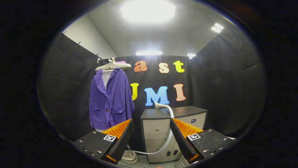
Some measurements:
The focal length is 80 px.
The distance from the camera to the cabinet near [163, 131] is 0.45 metres.
Measured point to point, point [168, 37] and the purple jacket near [111, 100] are 2.70 metres apart.
When the steamer near [160, 105] and the purple jacket near [111, 100] are compared by camera distance, the farther is the steamer.
The depth of point [92, 50] is 1.28 metres.
Of point [163, 41] and point [100, 68], the camera is farther from point [163, 41].
Seen from the camera, of point [148, 58] and point [168, 37] the further one is point [168, 37].
